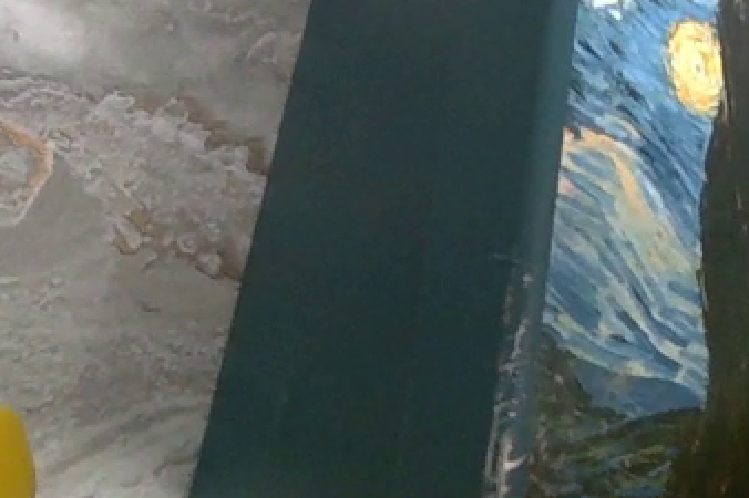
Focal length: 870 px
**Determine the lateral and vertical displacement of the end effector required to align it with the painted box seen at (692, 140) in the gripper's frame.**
Move the gripper 0.029m to the right and 0.030m up.

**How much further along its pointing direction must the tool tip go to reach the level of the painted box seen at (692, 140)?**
Approx. 0.016m.

